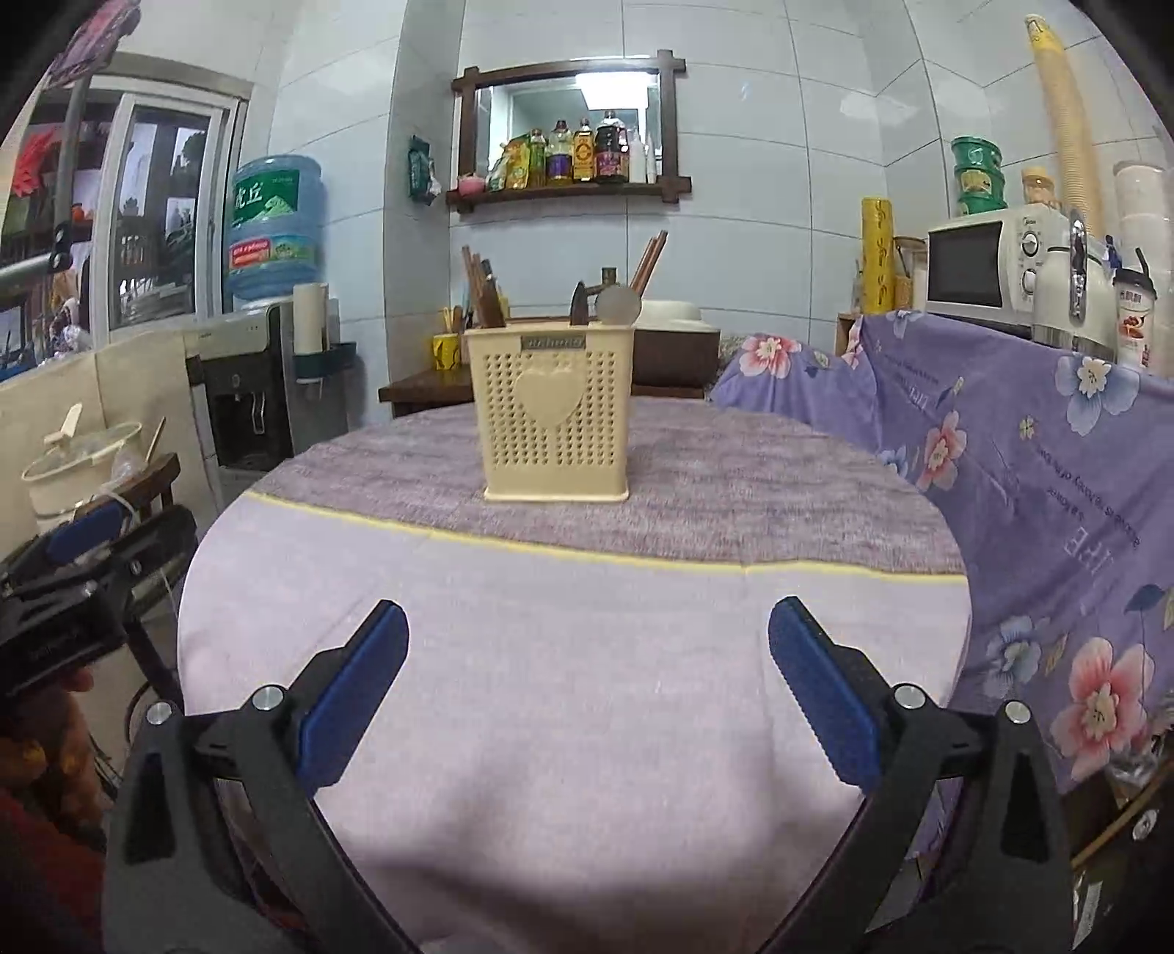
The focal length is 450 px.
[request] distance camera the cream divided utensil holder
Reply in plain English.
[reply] Somewhere near 36.6 centimetres.
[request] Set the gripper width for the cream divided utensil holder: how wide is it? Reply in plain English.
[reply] Best guess: 12.9 centimetres.
